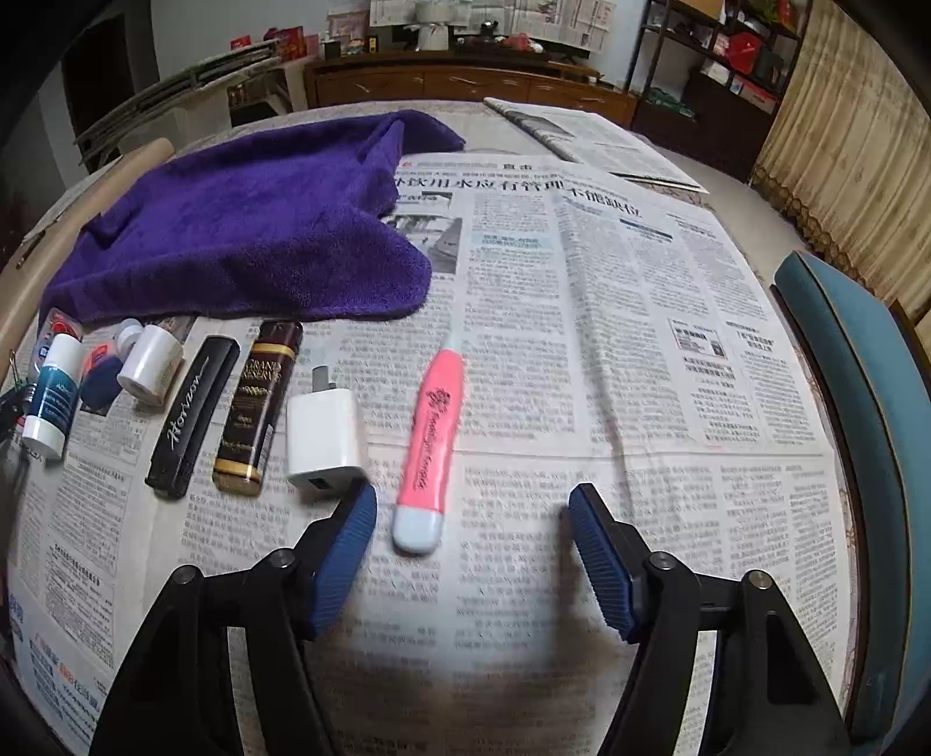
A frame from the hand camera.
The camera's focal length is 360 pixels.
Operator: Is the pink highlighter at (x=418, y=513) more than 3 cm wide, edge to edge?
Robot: No.
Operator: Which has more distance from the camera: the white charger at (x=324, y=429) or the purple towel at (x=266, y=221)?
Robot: The purple towel sits farther back.
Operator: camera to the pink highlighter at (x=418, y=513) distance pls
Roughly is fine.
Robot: It's about 11 cm away.
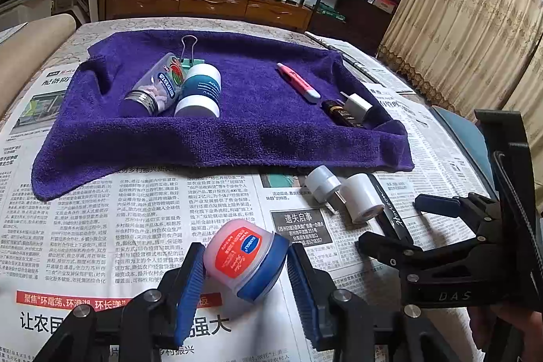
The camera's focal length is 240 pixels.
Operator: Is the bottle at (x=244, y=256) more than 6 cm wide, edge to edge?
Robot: No.
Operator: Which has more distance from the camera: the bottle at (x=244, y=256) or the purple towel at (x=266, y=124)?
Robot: The purple towel sits farther back.
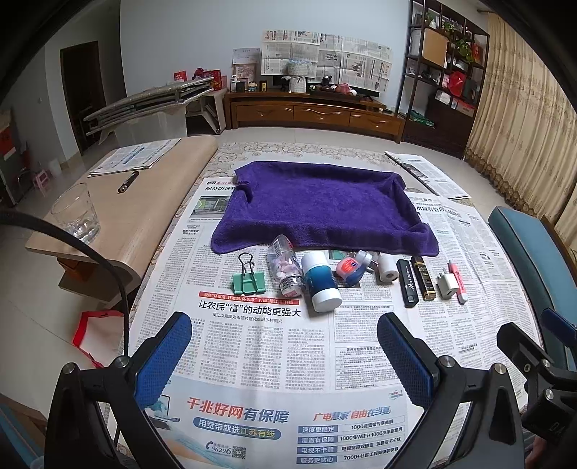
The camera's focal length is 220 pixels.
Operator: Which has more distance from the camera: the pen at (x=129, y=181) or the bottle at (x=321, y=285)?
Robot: The pen sits farther back.
